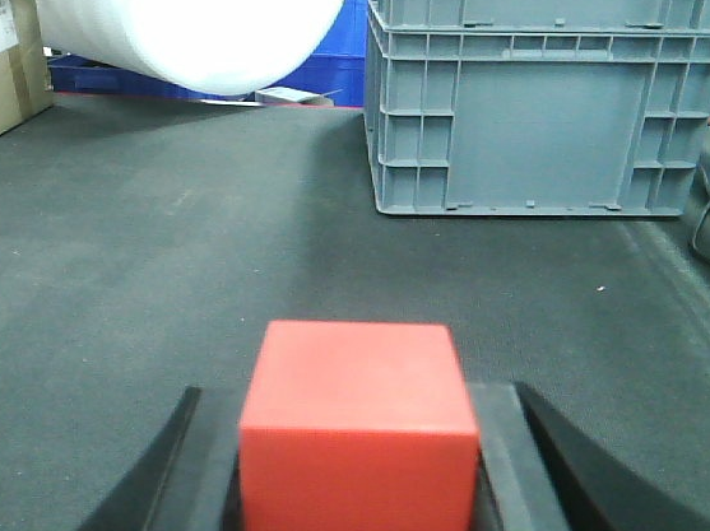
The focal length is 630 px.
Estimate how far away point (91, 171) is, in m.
0.969
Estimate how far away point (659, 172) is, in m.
0.793
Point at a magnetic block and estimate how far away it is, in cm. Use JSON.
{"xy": [357, 455], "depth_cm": 8.8}
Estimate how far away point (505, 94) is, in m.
0.763
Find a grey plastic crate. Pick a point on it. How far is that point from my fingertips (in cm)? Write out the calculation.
Where the fingertips would meet: pixel (347, 413), depth ~ 12.0 cm
Grey plastic crate: pixel (539, 92), depth ~ 76.1 cm
Ahead = object depth - fingertip depth = 76.1 - 12.0 = 64.1 cm
Right of the fingertips ~ 23.1 cm
Down from the fingertips ~ -22.6 cm
Total distance = sqrt(ahead**2 + right**2 + down**2) = sqrt(64.1**2 + 23.1**2 + (-22.6)**2) = 71.8 cm
